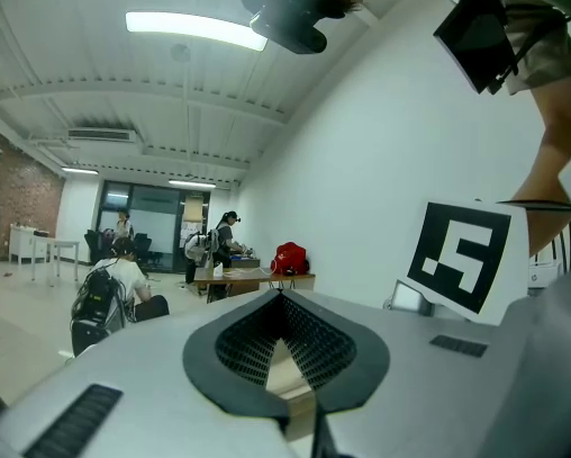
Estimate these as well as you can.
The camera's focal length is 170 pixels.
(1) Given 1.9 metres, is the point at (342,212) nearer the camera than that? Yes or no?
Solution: yes
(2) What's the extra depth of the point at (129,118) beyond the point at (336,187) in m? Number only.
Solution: 0.45
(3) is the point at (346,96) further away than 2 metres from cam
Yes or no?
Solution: no
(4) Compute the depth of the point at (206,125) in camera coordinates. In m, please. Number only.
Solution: 2.33
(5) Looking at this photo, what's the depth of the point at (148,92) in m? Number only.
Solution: 1.31
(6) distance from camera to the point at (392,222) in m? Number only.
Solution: 0.90
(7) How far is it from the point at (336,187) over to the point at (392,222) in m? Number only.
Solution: 0.56
